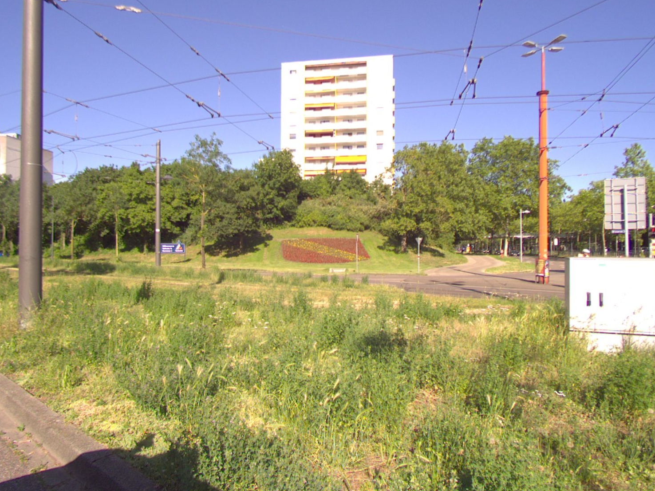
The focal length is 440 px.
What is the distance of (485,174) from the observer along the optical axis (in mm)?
72338

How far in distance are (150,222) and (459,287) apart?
39.0m

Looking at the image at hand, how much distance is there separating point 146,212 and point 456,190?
46.4 m

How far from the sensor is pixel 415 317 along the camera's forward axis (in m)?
9.22

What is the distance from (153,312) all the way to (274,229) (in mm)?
45996

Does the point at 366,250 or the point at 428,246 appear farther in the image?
the point at 428,246

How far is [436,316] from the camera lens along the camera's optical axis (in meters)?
8.50

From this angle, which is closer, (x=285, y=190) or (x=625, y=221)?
(x=625, y=221)

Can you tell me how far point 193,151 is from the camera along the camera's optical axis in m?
24.4

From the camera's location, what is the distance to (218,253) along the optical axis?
48797 millimetres

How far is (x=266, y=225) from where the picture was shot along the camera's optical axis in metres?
54.7

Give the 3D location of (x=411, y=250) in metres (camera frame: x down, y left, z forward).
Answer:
(0.55, -9.38, 50.28)

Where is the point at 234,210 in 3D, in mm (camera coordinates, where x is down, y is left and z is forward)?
(-3431, 9207, 43521)

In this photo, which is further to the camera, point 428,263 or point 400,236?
point 400,236

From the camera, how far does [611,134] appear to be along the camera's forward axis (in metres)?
15.1

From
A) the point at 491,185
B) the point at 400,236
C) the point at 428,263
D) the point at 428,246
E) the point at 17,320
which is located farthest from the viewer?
the point at 491,185

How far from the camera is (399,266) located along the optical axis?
43316 millimetres

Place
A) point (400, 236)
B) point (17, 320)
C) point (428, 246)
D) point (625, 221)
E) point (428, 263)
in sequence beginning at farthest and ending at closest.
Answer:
1. point (428, 246)
2. point (400, 236)
3. point (428, 263)
4. point (625, 221)
5. point (17, 320)

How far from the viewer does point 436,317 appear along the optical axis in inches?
335

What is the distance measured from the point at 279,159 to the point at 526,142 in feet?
144

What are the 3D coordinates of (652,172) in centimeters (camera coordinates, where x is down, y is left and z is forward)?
(-739, -3383, 4784)

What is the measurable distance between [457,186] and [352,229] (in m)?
27.8

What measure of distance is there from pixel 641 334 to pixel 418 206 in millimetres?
38813
